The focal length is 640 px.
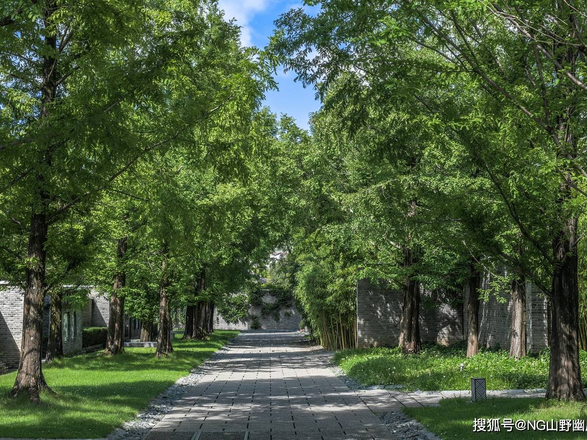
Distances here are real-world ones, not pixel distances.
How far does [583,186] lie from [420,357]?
510 inches

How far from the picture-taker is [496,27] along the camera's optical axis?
36.1 ft

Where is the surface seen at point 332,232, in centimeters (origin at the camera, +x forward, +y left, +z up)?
(2180, -134, -44)

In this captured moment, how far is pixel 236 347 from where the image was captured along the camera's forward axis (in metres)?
37.8

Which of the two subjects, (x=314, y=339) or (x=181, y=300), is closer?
(x=181, y=300)

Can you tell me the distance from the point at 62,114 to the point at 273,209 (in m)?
16.8

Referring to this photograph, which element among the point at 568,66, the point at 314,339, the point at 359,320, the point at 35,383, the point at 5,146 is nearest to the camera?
the point at 568,66

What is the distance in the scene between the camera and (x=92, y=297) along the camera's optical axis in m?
39.7

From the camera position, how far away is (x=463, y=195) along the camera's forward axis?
11.0m

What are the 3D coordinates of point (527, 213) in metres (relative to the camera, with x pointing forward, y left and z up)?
(10.55, -3.86, 0.11)

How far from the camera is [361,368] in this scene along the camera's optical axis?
63.2 ft

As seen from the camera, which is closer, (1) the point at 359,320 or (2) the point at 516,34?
(2) the point at 516,34

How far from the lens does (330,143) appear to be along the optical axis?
1936 centimetres

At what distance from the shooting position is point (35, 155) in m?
9.69

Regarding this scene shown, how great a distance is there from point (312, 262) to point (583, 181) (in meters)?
24.0

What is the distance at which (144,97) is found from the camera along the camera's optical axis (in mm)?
10504

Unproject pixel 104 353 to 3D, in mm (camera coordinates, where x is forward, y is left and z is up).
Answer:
(25828, 7694, -5436)

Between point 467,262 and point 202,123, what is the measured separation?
12360mm

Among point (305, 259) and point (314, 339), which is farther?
point (314, 339)

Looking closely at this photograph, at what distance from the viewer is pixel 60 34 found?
1270cm

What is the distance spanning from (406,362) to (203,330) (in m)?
27.1

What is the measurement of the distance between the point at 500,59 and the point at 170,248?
23.6 ft

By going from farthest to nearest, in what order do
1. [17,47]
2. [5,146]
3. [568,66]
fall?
[17,47] > [5,146] > [568,66]
